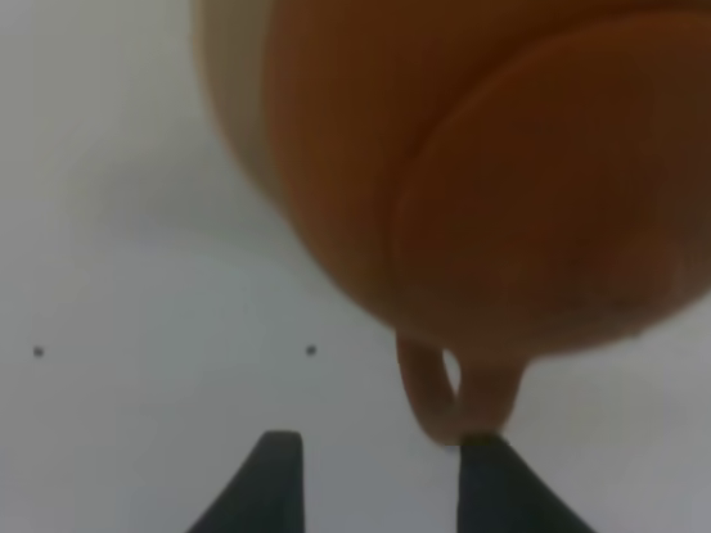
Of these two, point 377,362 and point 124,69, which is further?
point 377,362

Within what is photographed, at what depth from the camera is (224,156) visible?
15.5 centimetres

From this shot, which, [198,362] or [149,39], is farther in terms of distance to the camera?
[198,362]

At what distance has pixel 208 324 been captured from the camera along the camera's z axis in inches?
7.15

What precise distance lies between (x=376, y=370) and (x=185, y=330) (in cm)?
5.1

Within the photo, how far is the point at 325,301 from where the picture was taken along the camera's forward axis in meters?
0.184

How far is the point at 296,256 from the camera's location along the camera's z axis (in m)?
0.174

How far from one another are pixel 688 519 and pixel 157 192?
0.232m

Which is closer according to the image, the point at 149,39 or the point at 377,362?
the point at 149,39

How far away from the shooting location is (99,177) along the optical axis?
15.3 centimetres

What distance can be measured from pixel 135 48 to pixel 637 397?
173 mm

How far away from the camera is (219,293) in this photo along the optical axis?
17.7cm

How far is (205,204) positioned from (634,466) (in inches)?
6.82

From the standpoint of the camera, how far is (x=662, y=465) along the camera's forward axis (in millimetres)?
260

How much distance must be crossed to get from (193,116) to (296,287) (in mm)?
49

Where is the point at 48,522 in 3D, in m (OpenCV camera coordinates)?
(-0.082, 0.068, 0.212)

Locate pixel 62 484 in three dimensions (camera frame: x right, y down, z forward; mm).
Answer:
(-76, 56, 205)

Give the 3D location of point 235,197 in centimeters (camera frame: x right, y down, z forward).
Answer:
(-2.5, -1.4, 16.1)

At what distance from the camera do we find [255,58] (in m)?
0.141

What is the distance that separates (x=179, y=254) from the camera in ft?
0.550
